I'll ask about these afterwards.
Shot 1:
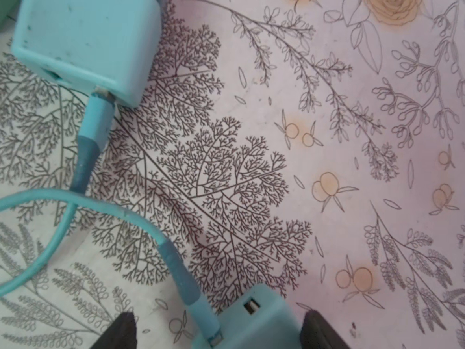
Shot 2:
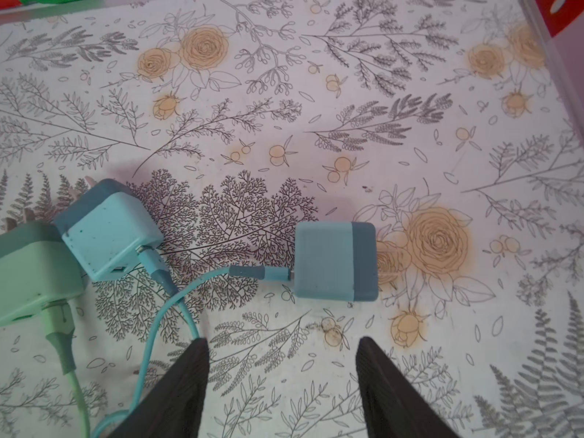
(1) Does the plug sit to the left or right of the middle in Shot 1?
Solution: left
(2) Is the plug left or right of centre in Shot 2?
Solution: left
